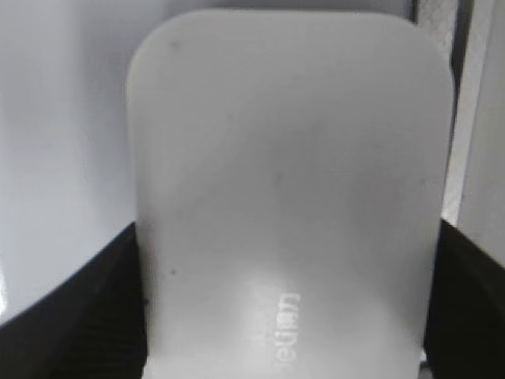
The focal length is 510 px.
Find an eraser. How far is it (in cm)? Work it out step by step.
Location: (289, 207)
Opposite edges: (137, 211), (438, 211)
Size in the image = 438 − 137 = 301 px
Physical size ≈ 5.8 cm
Distance from the camera = focal length × physical size ÷ size in the image = 510 × 5.8 ÷ 301 = 9.8 cm
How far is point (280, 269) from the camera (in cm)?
10.0
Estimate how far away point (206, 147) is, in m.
0.093
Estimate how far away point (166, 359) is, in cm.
10.6
